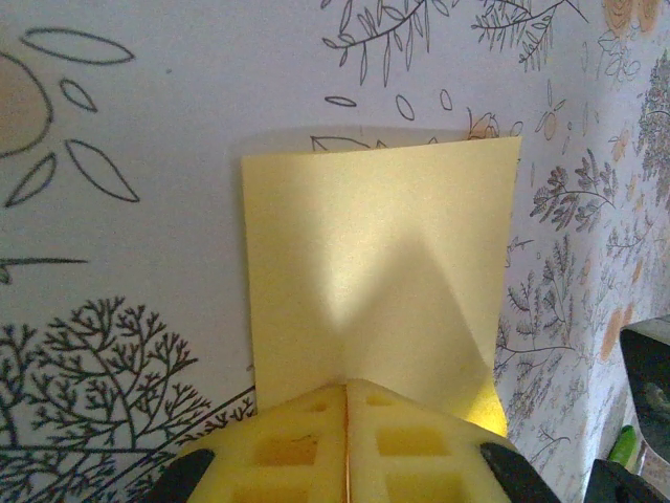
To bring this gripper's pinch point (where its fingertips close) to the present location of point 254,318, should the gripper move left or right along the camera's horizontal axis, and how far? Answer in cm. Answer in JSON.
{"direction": "left", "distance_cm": 1.7}

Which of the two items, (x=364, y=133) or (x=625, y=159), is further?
(x=625, y=159)

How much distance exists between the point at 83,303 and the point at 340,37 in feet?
0.198

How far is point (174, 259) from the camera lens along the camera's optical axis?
61mm

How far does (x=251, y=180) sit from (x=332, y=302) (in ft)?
0.102

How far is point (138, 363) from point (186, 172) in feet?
0.096

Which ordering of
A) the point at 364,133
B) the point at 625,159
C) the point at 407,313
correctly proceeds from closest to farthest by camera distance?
the point at 364,133 < the point at 407,313 < the point at 625,159

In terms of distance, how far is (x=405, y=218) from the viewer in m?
0.095

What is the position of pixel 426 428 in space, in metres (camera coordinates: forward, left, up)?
(0.070, -0.015, -0.030)

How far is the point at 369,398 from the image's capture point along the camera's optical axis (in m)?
0.081

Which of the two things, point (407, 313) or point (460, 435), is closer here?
point (460, 435)

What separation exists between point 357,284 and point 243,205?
3.3 centimetres

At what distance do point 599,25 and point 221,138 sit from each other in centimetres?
16.2

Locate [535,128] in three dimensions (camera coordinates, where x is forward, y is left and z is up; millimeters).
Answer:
(134, -65, 41)

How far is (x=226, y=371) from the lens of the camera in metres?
0.072

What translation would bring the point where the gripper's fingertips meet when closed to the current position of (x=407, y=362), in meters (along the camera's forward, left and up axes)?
(0.015, -0.017, 0.005)

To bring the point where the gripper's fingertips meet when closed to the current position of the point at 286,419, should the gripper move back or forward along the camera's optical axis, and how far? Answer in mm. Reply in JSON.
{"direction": "back", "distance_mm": 21}

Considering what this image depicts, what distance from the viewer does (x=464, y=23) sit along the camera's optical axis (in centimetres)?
9.7

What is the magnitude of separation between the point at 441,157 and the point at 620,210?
18.7 centimetres

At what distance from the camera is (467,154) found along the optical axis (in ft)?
0.351

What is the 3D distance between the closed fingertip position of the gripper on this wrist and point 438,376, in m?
0.040

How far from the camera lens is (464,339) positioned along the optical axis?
12.9 cm

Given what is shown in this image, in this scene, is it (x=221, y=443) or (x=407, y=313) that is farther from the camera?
(x=407, y=313)

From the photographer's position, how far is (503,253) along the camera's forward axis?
0.134 meters

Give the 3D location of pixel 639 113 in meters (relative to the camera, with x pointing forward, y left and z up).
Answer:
(0.213, -0.159, 0.073)

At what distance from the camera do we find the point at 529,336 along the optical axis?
0.559 feet

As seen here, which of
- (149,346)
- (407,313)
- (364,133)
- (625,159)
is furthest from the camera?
(625,159)
